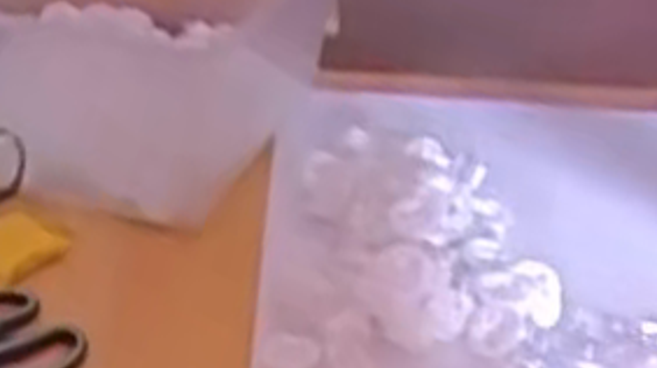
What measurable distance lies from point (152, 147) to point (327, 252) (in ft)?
0.55

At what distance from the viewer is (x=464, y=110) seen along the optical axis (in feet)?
4.13

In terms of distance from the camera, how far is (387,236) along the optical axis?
1.02 m

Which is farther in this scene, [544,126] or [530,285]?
[544,126]

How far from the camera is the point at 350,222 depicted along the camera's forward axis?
1.06m

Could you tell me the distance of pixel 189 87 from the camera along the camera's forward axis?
112.9 cm

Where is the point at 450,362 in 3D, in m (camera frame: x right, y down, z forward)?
(0.073, 0.106, 0.968)

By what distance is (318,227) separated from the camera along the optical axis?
1070 mm

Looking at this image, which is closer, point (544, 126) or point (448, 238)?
point (448, 238)

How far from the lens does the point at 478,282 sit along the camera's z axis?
1005 mm

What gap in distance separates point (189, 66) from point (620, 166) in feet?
1.06

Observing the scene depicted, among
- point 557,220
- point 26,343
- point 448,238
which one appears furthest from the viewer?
point 557,220

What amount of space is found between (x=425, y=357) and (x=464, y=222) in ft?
0.37

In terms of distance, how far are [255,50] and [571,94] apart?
0.877 feet

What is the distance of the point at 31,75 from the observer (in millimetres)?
1103

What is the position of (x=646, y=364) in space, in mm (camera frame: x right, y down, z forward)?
(188, 108, 979)

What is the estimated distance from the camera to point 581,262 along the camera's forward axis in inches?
43.85

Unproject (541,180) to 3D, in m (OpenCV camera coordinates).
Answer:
(0.155, -0.002, 1.196)

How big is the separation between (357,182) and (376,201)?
0.123 ft

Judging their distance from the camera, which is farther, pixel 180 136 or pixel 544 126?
pixel 544 126

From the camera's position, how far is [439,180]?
1.07m

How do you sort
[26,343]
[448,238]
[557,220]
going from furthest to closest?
[557,220] → [448,238] → [26,343]

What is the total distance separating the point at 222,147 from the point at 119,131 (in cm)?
7.7
